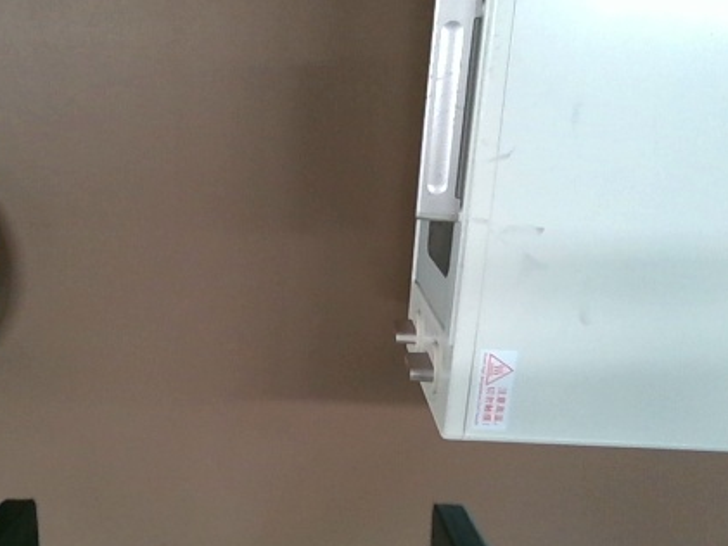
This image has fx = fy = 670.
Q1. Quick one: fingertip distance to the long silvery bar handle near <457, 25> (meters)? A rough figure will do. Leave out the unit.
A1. 0.32

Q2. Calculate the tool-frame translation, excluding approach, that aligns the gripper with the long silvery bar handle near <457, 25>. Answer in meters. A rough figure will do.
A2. 0.10 to the right and 0.17 up

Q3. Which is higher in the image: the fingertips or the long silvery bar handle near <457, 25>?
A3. the long silvery bar handle near <457, 25>

